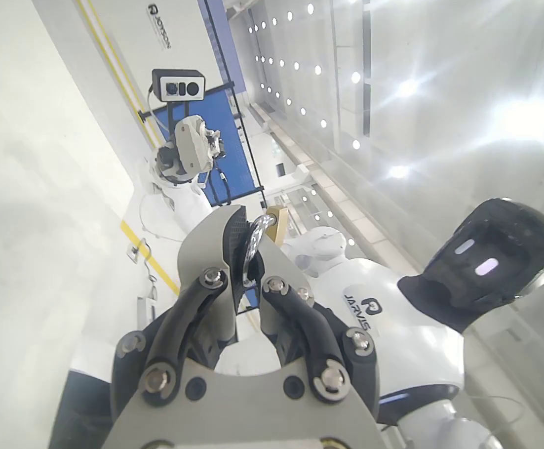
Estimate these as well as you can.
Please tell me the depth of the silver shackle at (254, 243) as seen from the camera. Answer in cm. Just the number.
11
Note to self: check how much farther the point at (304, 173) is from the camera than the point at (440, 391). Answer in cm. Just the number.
744
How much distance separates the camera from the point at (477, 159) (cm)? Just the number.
426
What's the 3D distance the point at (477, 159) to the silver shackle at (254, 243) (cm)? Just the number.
566
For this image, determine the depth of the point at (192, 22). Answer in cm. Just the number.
219
